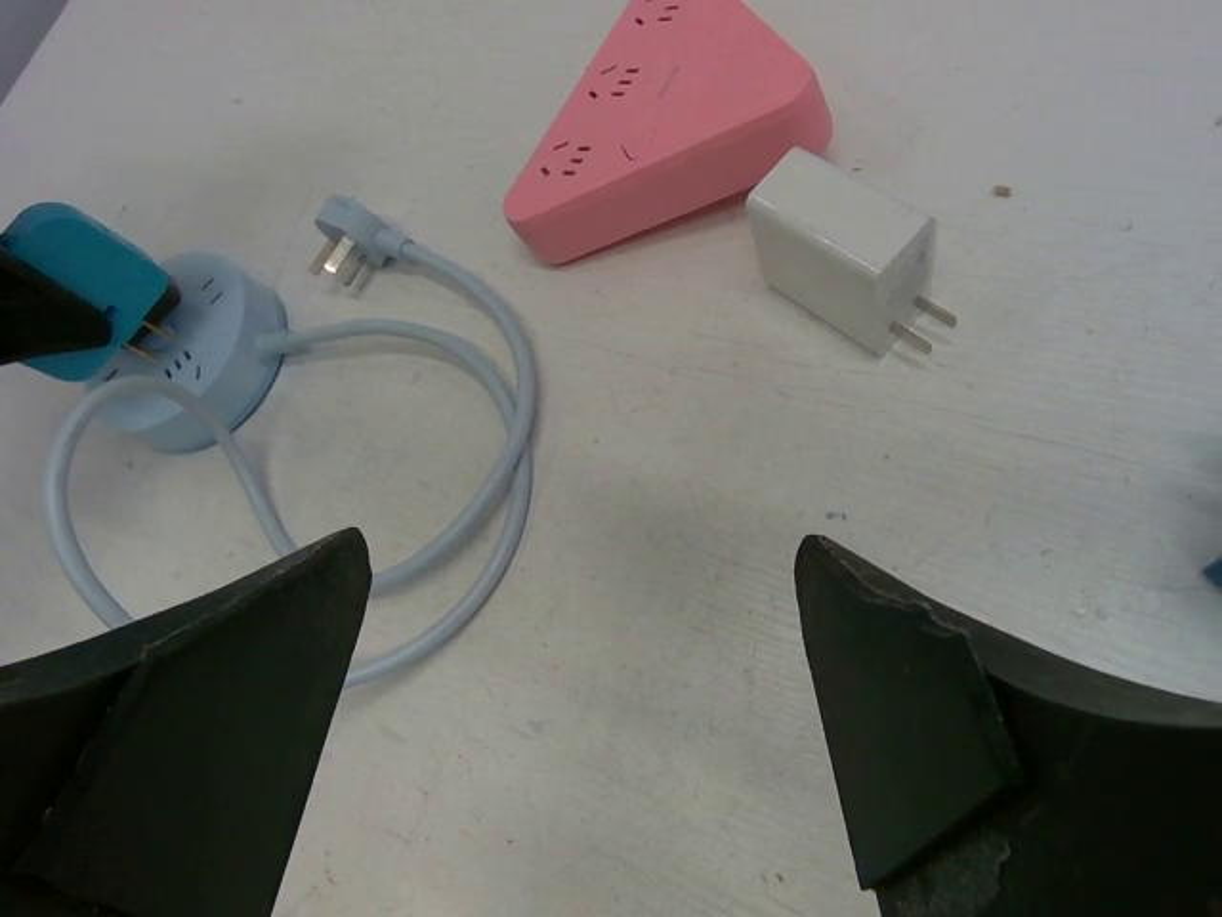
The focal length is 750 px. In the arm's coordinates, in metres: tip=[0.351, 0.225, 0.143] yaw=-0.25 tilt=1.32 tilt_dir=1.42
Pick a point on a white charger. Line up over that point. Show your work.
White charger: pixel (844, 243)
Where the gripper would land: (713, 656)
Offset right in the picture ≈ 0.060 m
Offset up in the picture ≈ 0.114 m
Picture right, in the arm's axes = (cos(yaw), sin(yaw)) = (cos(-0.25), sin(-0.25)) = (0.969, -0.247)
Picture up, in the arm's axes = (-sin(yaw), cos(yaw)) = (0.247, 0.969)
Move = offset right × picture right + offset up × picture up = 0.060 × (0.969, -0.247) + 0.114 × (0.247, 0.969) = (0.086, 0.096) m
Goal = tip + move = (0.351, 0.225) + (0.086, 0.096) = (0.437, 0.321) m
Distance to move = √(0.086² + 0.096²) = 0.129 m
Lined up already (within 0.02 m)? 0.129 ≥ 0.02, so no
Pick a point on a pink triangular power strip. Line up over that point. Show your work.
Pink triangular power strip: pixel (669, 106)
Where the gripper would land: (713, 656)
Offset right in the picture ≈ 0.003 m
Offset up in the picture ≈ 0.206 m
Picture right, in the arm's axes = (cos(yaw), sin(yaw)) = (cos(-0.25), sin(-0.25)) = (0.969, -0.247)
Picture up, in the arm's axes = (-sin(yaw), cos(yaw)) = (0.247, 0.969)
Move = offset right × picture right + offset up × picture up = 0.003 × (0.969, -0.247) + 0.206 × (0.247, 0.969) = (0.054, 0.199) m
Goal = tip + move = (0.351, 0.225) + (0.054, 0.199) = (0.405, 0.424) m
Distance to move = √(0.054² + 0.199²) = 0.206 m
Lined up already (within 0.02 m)? 0.206 ≥ 0.02, so no
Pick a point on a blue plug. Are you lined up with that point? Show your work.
Blue plug: pixel (86, 281)
Where the gripper would land: (713, 656)
Offset right in the picture ≈ -0.234 m
Offset up in the picture ≈ 0.147 m
Picture right, in the arm's axes = (cos(yaw), sin(yaw)) = (cos(-0.25), sin(-0.25)) = (0.969, -0.247)
Picture up, in the arm's axes = (-sin(yaw), cos(yaw)) = (0.247, 0.969)
Move = offset right × picture right + offset up × picture up = -0.234 × (0.969, -0.247) + 0.147 × (0.247, 0.969) = (-0.190, 0.200) m
Goal = tip + move = (0.351, 0.225) + (-0.190, 0.200) = (0.161, 0.425) m
Distance to move = √((-0.190)² + 0.200²) = 0.276 m
Lined up (within 0.02 m)? 0.276 ≥ 0.02, so no
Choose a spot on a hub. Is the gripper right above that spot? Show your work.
Hub: pixel (212, 362)
Where the gripper would land: (713, 656)
Offset right in the picture ≈ -0.224 m
Offset up in the picture ≈ 0.140 m
Picture right, in the arm's axes = (cos(yaw), sin(yaw)) = (cos(-0.25), sin(-0.25)) = (0.969, -0.247)
Picture up, in the arm's axes = (-sin(yaw), cos(yaw)) = (0.247, 0.969)
Move = offset right × picture right + offset up × picture up = -0.224 × (0.969, -0.247) + 0.140 × (0.247, 0.969) = (-0.182, 0.191) m
Goal = tip + move = (0.351, 0.225) + (-0.182, 0.191) = (0.169, 0.416) m
Distance to move = √((-0.182)² + 0.191²) = 0.264 m
Lined up (within 0.02 m)? 0.264 ≥ 0.02, so no
